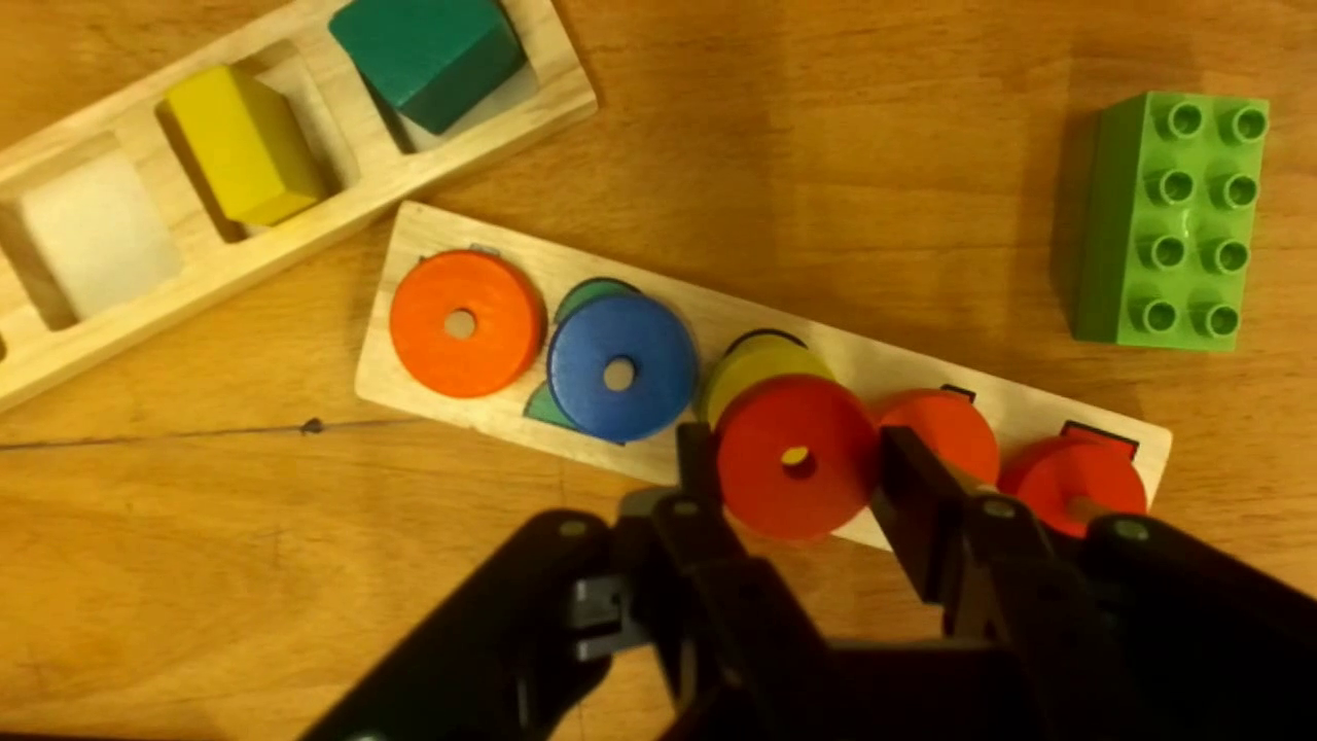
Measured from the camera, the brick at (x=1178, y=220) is 191 millimetres away.
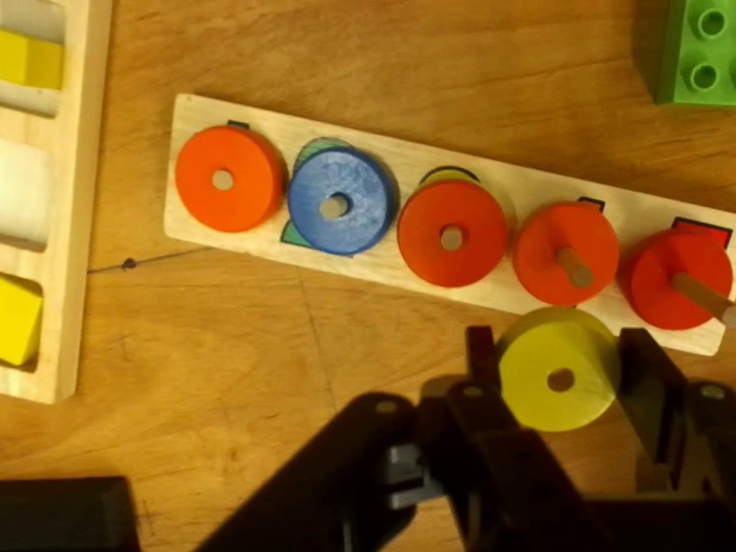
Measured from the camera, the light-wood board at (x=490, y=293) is 218 millimetres away.
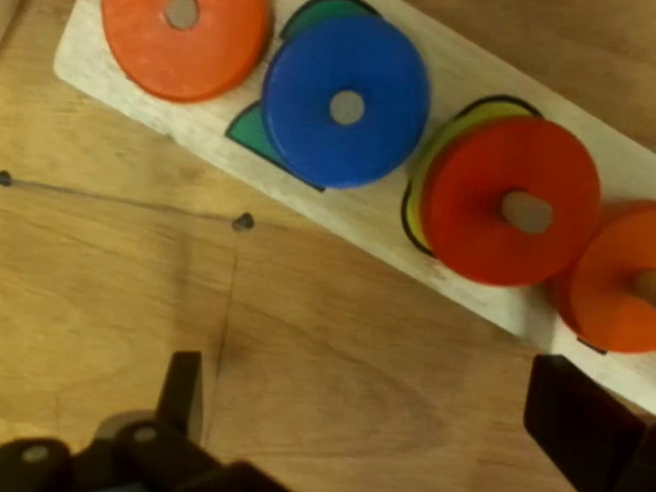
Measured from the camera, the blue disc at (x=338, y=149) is 141 millimetres away.
